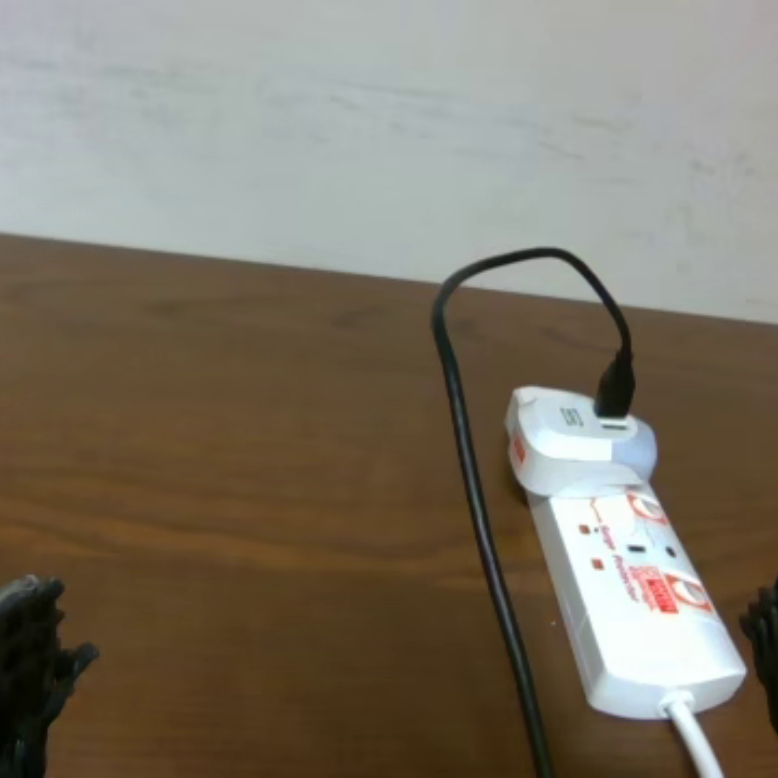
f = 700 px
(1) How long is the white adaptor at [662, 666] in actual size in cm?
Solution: 16.4 cm.
